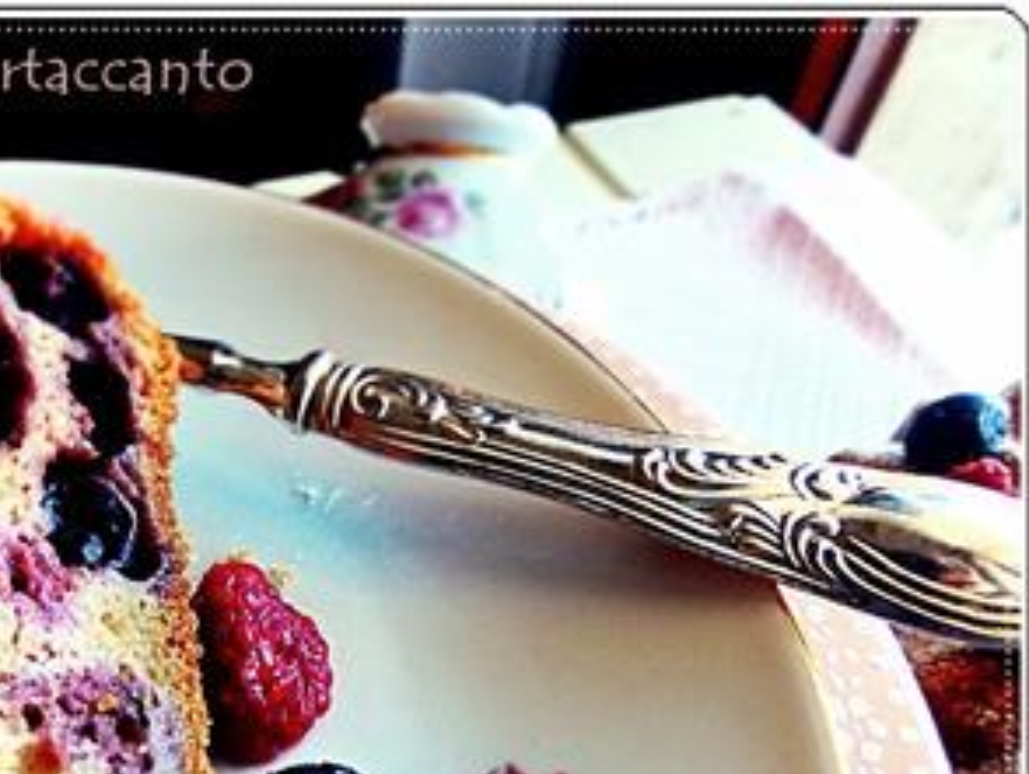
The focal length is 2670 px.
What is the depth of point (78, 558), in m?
0.262
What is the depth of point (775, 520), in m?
0.265
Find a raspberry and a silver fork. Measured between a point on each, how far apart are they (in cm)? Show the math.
Raspberry: pixel (257, 663), depth ≈ 26.1 cm
Silver fork: pixel (617, 467), depth ≈ 27.4 cm
Difference in the image plane ≈ 4.2 cm
Depth difference = 27.4 - 26.1 = 1.3 cm
Total distance = √(difference in the image plane² + depth difference²) = √(4.2² + 1.3²) = 4.4 cm
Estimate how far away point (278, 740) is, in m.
0.260
